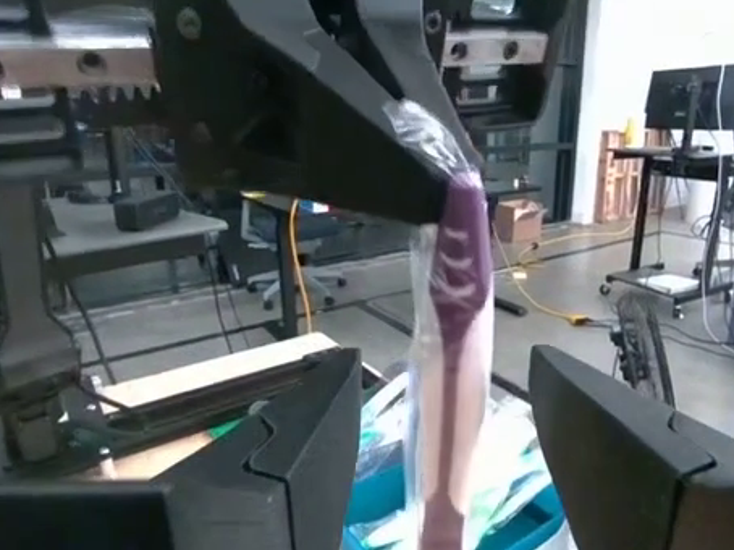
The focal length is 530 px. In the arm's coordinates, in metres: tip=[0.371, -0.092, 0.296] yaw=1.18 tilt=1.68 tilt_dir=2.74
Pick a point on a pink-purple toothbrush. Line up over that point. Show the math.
Pink-purple toothbrush: pixel (461, 267)
Where the gripper would land: (456, 364)
Offset right in the image: about 0.000 m
Offset up in the image: about -0.013 m (measured in the arm's xy plane; from this camera angle, the point appears above the landing spot)
Image right, in the arm's axes = (cos(yaw), sin(yaw)) = (cos(1.18), sin(1.18)) = (0.381, 0.925)
Image up, in the arm's axes = (-sin(yaw), cos(yaw)) = (-0.925, 0.381)
Move = offset right * image right + offset up * image up = 0.000 * (0.381, 0.925) + (-0.013) * (-0.925, 0.381) = (0.012, -0.005) m
Goal = tip + move = (0.371, -0.092) + (0.012, -0.005) = (0.383, -0.097) m
Distance to move = sqrt(0.012^2 + (-0.005)^2) = 0.013 m
Already lined up (within 0.02 m)? 0.013 < 0.02, so yes
